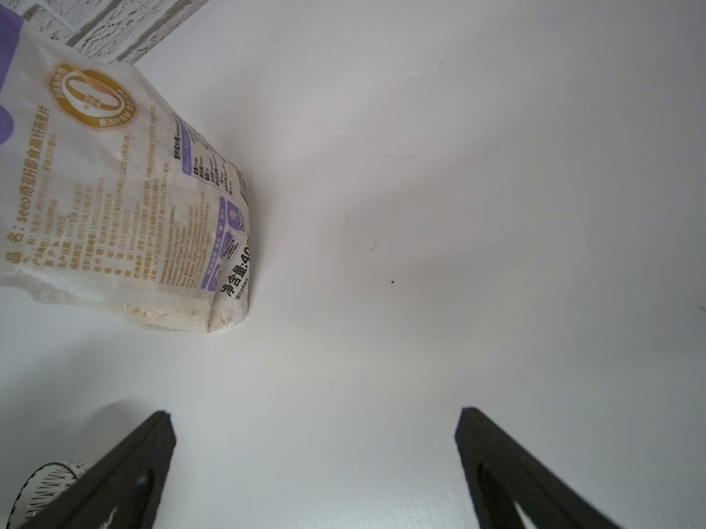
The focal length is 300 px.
Question: Say how much deeper the spot at (58,420) sits than the spot at (132,242).
Answer: 139 mm.

Question: From where the camera stands, is the spot at (175,379) or the spot at (630,104) closer?
Answer: The spot at (630,104).

Question: How far does the spot at (175,379) sit from the spot at (132,242)?
Answer: 156 mm.

